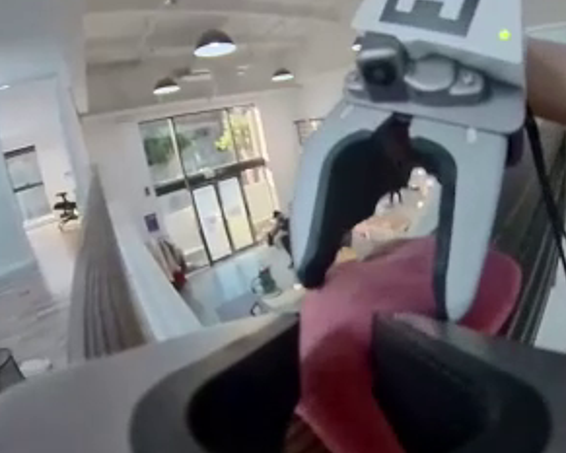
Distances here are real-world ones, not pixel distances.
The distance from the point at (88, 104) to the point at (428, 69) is seven hundred fifteen centimetres.
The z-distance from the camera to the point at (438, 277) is thirteen centimetres.
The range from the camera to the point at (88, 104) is five hundred forty-one centimetres.
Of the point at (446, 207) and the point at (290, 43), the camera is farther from the point at (290, 43).
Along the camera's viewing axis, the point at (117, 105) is five hundred seventy-one centimetres out.
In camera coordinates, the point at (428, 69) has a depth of thirteen centimetres.
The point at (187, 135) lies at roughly six hundred seventy-three centimetres from the camera.
